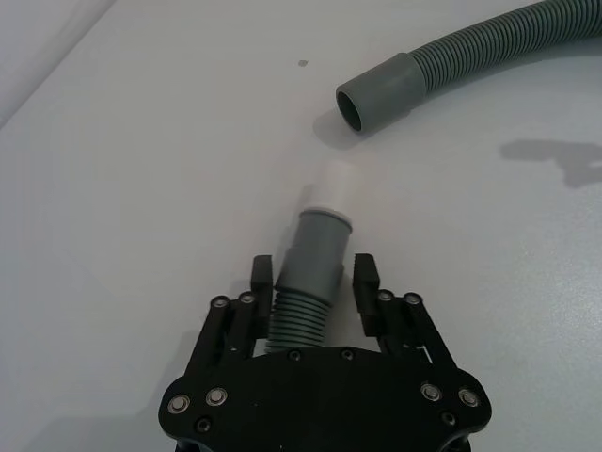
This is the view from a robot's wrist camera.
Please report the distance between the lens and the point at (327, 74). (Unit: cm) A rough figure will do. 20 cm.
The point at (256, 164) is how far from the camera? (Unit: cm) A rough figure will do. 18 cm.
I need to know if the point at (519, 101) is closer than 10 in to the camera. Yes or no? Yes.
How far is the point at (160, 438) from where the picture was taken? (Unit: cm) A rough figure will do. 13 cm.
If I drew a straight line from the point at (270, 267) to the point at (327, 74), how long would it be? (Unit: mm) 118 mm.
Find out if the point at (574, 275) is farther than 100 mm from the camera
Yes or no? Yes.
